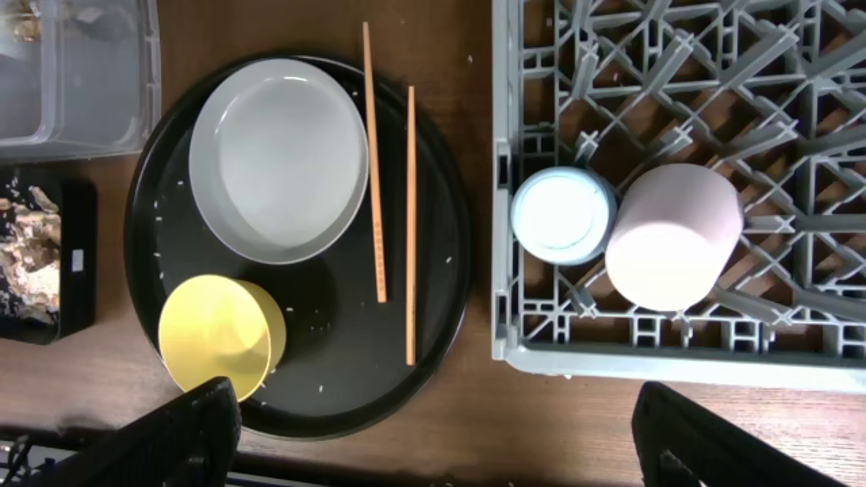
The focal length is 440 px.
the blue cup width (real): 6 centimetres
